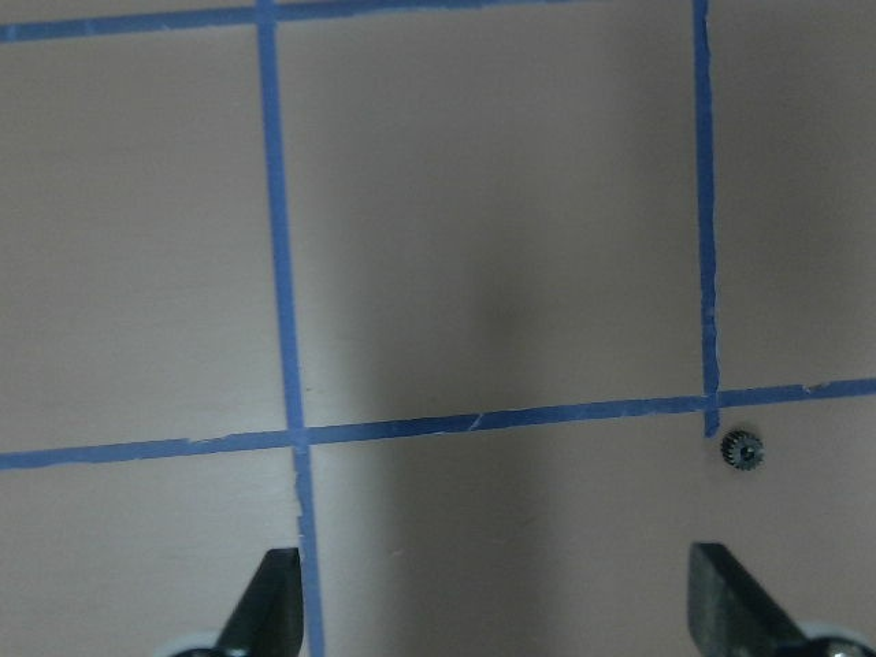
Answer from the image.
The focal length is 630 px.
Quick one: lateral offset from the jaws to the small dark bearing gear located at (741, 445)? Answer in inches. Reply in plain English.
6.4 inches right, more or less.
Compute the distance along the gripper's forward axis from the finger tips to the small dark bearing gear located at (741, 445). Answer in inches. Reply in plain English.
8.4 inches along the approach axis.
